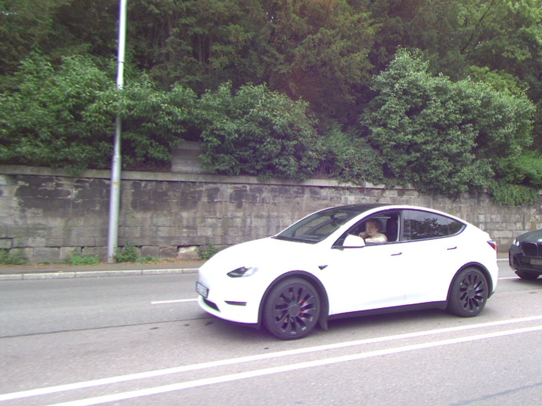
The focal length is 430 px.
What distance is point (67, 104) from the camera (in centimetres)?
1033

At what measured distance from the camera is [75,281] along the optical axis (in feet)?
28.0

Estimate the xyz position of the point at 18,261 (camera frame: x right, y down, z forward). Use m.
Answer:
(-5.82, 1.32, 10.28)

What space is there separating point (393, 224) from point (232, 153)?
696 centimetres

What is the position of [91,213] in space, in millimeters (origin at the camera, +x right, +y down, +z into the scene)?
(-4477, 251, 11000)

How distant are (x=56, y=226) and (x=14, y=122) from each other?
246 centimetres

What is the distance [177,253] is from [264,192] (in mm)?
2998

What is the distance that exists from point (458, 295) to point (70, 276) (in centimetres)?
758

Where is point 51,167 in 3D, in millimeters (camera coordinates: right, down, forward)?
(-5275, -815, 10672)

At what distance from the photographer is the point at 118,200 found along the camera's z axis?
11.3 m

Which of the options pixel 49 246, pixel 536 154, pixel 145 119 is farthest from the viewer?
pixel 536 154

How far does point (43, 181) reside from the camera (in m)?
10.7

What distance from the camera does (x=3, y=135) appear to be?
33.0ft

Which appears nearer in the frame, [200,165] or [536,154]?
[200,165]

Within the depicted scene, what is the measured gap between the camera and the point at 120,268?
9.74m

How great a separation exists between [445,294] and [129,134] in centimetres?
835

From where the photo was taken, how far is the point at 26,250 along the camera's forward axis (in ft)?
34.1

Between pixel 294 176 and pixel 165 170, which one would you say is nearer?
pixel 165 170

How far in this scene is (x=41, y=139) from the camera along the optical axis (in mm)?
10277

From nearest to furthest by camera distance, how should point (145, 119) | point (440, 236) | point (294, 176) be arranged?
point (440, 236) < point (145, 119) < point (294, 176)

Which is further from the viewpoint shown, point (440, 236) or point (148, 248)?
point (148, 248)

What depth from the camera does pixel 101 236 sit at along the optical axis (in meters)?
11.0

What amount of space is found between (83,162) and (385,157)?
9.02 meters
